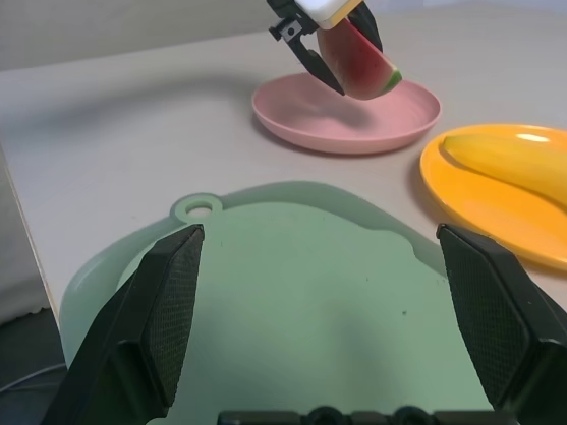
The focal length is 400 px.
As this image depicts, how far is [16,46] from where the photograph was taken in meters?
0.805

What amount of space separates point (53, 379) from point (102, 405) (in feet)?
3.868

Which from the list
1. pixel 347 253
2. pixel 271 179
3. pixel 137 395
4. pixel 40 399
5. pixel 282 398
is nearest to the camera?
pixel 137 395

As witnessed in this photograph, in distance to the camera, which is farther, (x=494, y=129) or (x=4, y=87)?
(x=4, y=87)

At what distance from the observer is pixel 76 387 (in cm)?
6.9

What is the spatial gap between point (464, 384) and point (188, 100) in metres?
0.421

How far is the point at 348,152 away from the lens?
37.2cm

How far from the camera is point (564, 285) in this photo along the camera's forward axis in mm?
248

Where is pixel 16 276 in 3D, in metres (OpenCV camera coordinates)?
(-0.734, 0.176, 1.100)

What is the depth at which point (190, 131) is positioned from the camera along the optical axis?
424 mm

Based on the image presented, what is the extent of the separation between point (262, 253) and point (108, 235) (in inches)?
4.47

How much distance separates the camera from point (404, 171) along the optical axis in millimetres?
359

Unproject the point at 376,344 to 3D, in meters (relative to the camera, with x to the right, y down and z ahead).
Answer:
(0.050, 0.071, 0.214)

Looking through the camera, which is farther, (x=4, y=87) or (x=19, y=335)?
(x=19, y=335)

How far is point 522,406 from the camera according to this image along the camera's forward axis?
0.083 m

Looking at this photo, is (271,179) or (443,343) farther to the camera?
(271,179)

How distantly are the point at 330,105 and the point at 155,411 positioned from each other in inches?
16.51

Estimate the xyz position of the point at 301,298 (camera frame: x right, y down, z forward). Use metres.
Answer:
(0.011, 0.052, 0.241)

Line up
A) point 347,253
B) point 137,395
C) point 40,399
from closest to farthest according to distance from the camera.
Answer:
point 137,395 < point 347,253 < point 40,399

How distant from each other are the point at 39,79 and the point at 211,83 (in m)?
0.239

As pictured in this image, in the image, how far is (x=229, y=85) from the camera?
1.730 feet

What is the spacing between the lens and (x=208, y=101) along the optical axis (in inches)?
19.14

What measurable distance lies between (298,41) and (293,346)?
27.9 centimetres
